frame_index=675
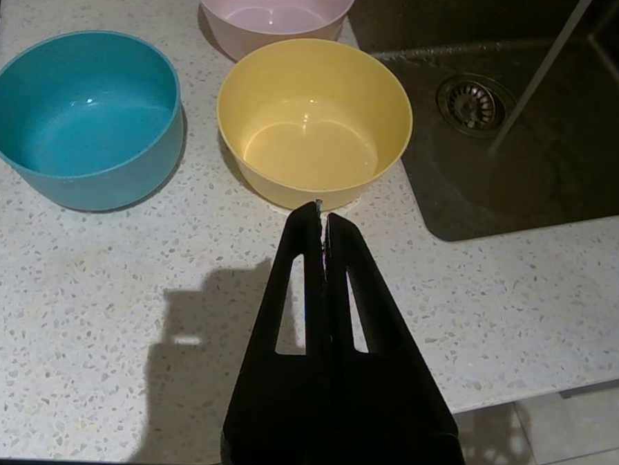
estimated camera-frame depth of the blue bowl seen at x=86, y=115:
31.8 cm
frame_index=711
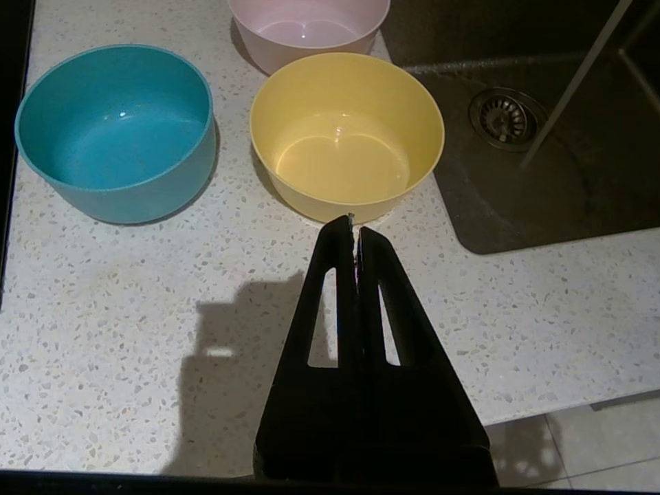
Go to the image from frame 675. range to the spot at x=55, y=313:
26.3 cm
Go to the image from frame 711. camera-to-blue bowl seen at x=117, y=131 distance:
32.1 cm
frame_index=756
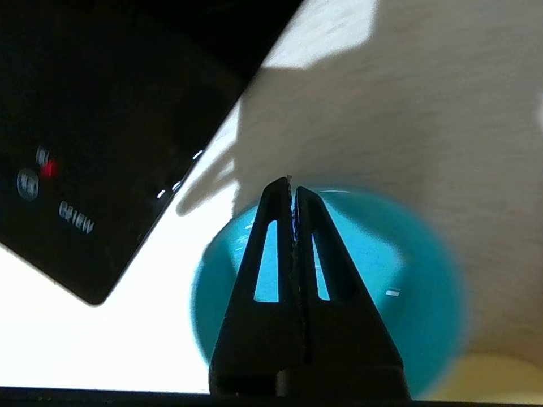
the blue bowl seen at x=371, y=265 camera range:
19.4 cm
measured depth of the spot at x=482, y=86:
18.5 cm
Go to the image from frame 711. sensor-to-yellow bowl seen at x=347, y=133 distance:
34.1 cm
